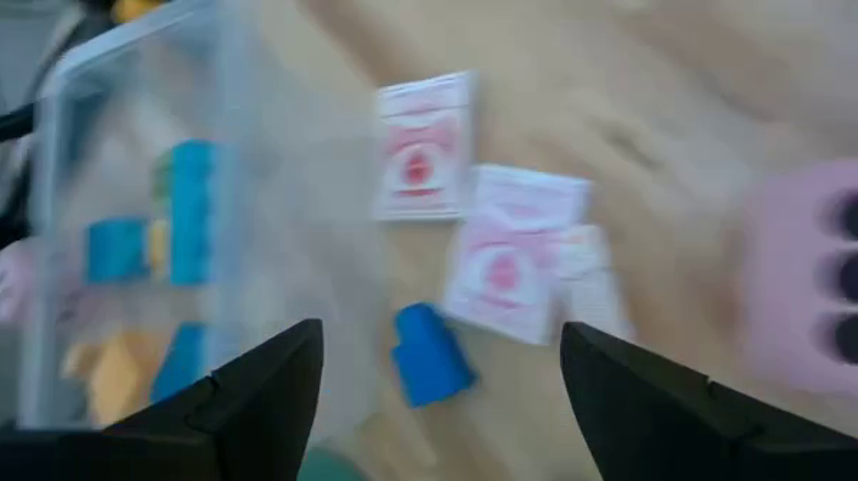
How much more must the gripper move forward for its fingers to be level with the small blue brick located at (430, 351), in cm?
14.4cm
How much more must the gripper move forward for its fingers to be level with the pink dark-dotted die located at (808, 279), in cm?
4.4cm
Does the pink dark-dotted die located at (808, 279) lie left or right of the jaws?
Right
